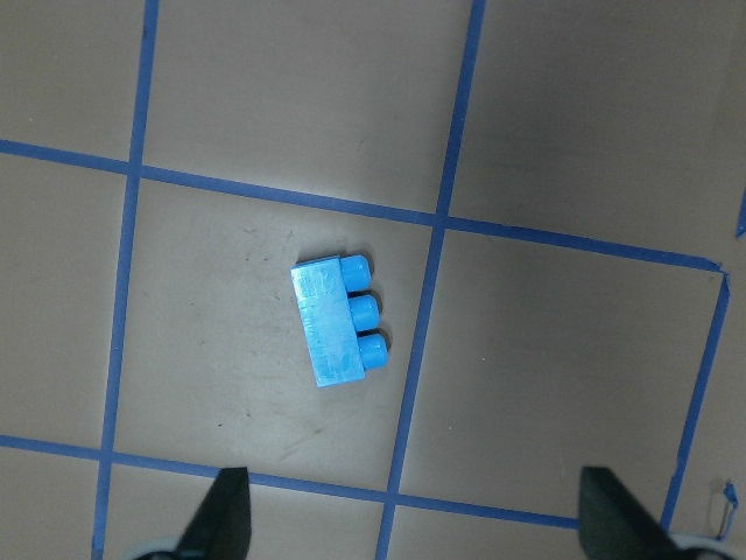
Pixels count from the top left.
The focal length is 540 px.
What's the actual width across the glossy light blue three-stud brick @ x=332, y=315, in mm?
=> I'd put it at 57 mm.
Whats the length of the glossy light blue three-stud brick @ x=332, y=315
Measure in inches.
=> It measures roughly 3.7 in.
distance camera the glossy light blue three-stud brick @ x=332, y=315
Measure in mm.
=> It's about 408 mm away.
